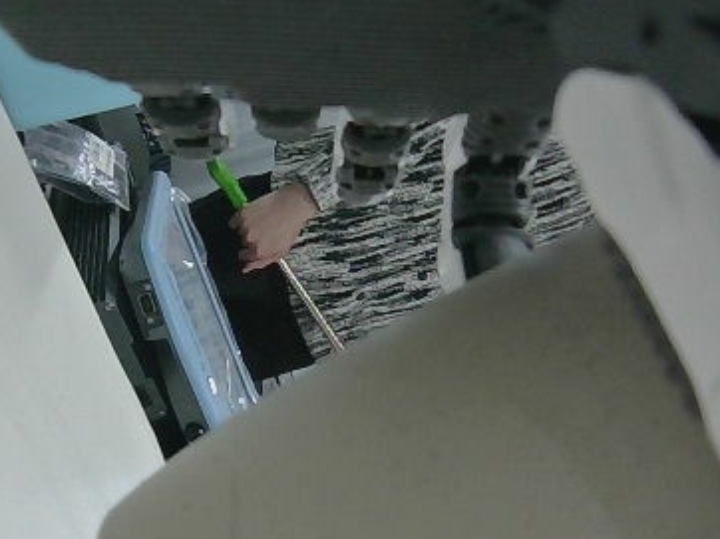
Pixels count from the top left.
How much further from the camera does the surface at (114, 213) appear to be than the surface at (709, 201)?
0.632 m
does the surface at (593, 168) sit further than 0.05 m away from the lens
yes
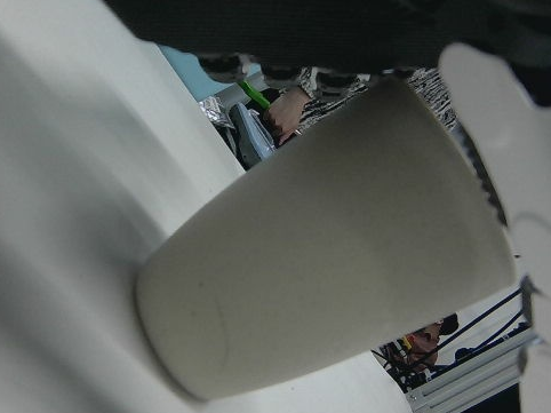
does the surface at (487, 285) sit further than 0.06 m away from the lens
yes
